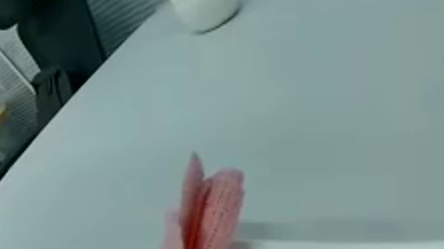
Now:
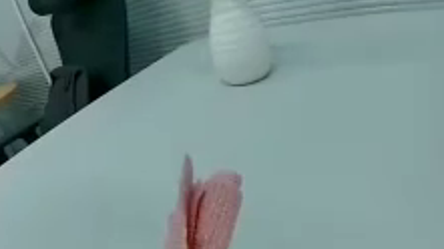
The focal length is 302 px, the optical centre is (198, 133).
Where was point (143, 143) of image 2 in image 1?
[126, 114]
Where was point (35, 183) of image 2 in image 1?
[31, 186]
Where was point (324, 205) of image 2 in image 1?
[321, 112]
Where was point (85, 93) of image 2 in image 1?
[68, 89]
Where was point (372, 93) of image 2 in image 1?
out of view
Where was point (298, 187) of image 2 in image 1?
[288, 103]
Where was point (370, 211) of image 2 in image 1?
[374, 103]
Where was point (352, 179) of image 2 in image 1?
[346, 78]
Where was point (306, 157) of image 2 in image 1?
[291, 72]
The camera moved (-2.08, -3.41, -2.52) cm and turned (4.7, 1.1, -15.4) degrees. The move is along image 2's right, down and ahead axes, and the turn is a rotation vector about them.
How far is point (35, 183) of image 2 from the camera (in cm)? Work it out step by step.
Same point in image 1: (31, 186)
Lens distortion: too large to triangulate
Estimated depth ~ 41.9 cm
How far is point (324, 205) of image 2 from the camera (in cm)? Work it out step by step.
Same point in image 1: (321, 112)
Lens distortion: too large to triangulate
Estimated depth ~ 23.1 cm
